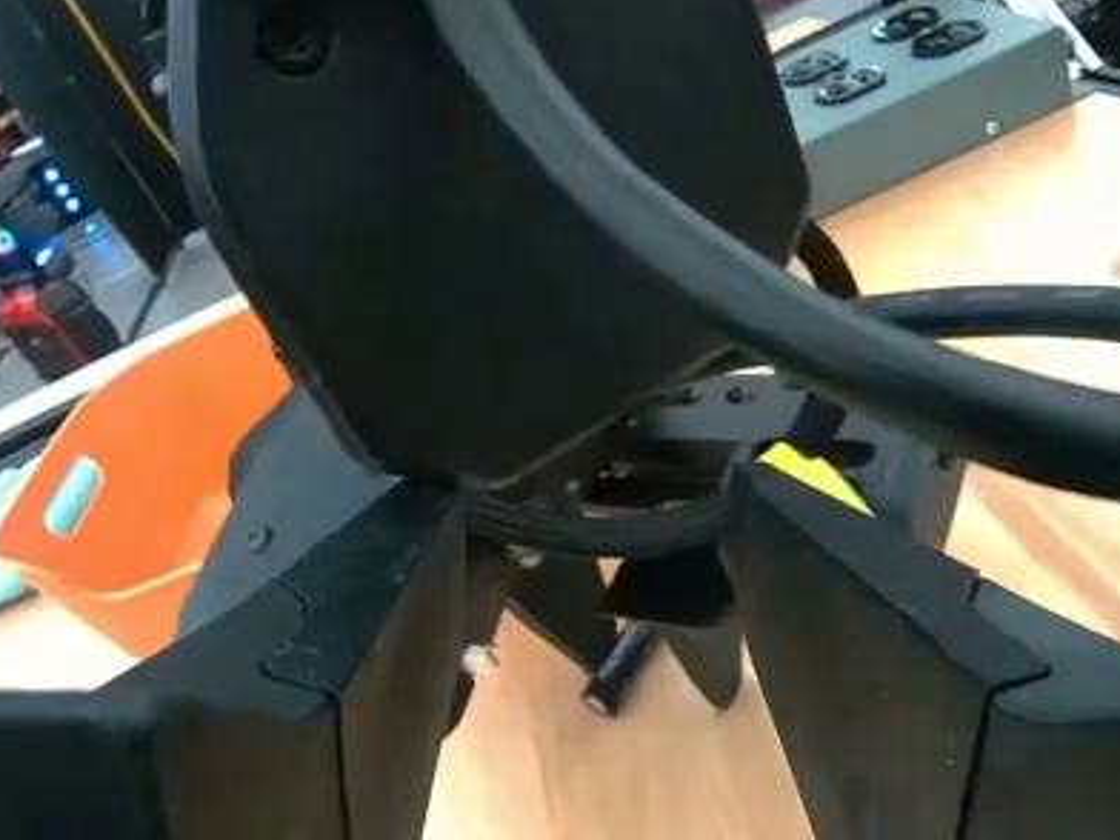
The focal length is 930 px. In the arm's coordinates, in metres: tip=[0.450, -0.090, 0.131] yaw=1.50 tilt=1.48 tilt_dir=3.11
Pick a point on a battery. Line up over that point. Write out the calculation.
Battery: pixel (615, 664)
Going straight down, the gripper lands at: (615, 495)
Gap right in the picture ≈ -0.042 m
Gap up in the picture ≈ 0.100 m, ignoring height (the point only appears below the landing spot because of the viewpoint)
Picture right, in the arm's axes = (cos(yaw), sin(yaw)) = (cos(1.50), sin(1.50)) = (0.071, 0.997)
Picture up, in the arm's axes = (-sin(yaw), cos(yaw)) = (-0.997, 0.071)
Move = gap right × picture right + gap up × picture up = -0.042 × (0.071, 0.997) + 0.100 × (-0.997, 0.071) = (-0.103, -0.035) m
New position = tip + move = (0.450, -0.090) + (-0.103, -0.035) = (0.347, -0.125) m
Distance to move = √((-0.103)² + (-0.035)²) = 0.109 m
Lined up before moving (within 0.02 m)? 0.109 ≥ 0.02, so no
